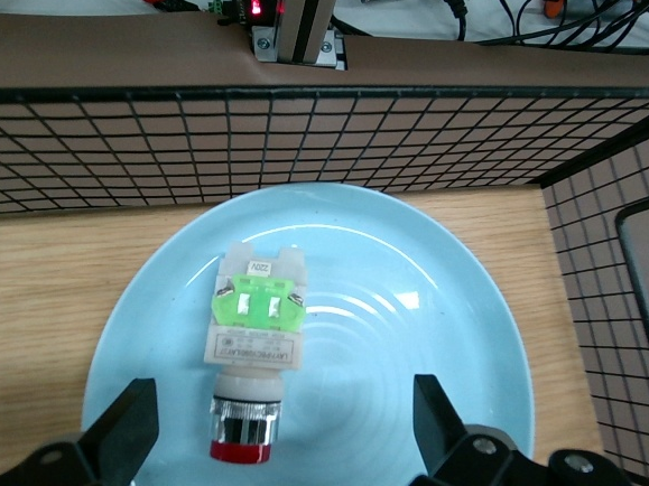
quick one: does the plate at <413, 307> move right or left to get to the red button at <252, 342>? -> left
Is advancing the gripper 4 inches enough to take its fingertips past the plate at <413, 307>? -> yes
To move away from the plate at <413, 307>, should the gripper go up or down in the image? -> down
